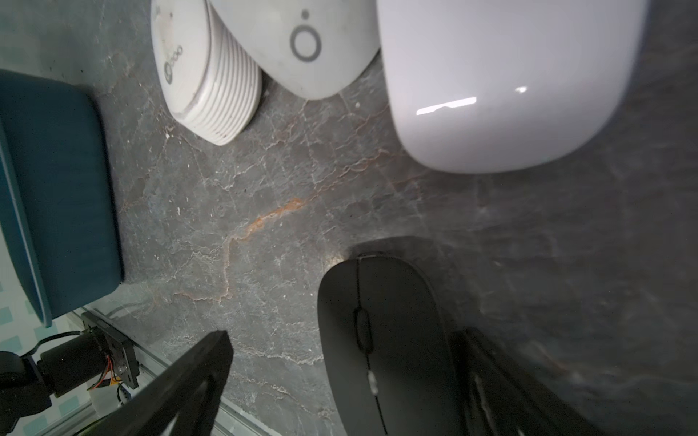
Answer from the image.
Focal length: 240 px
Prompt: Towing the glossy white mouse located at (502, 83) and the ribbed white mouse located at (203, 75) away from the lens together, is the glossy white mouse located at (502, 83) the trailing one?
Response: yes

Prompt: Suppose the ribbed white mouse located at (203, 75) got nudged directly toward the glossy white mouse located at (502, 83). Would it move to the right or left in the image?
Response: right

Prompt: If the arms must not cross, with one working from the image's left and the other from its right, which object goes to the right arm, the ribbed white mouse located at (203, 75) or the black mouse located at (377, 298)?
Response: the black mouse

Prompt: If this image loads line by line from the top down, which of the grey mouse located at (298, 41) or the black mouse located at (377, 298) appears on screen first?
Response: the grey mouse

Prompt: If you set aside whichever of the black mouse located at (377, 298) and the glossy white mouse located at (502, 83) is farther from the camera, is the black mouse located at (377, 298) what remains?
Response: no

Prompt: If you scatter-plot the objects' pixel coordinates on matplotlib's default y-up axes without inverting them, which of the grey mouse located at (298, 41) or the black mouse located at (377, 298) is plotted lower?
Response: the grey mouse

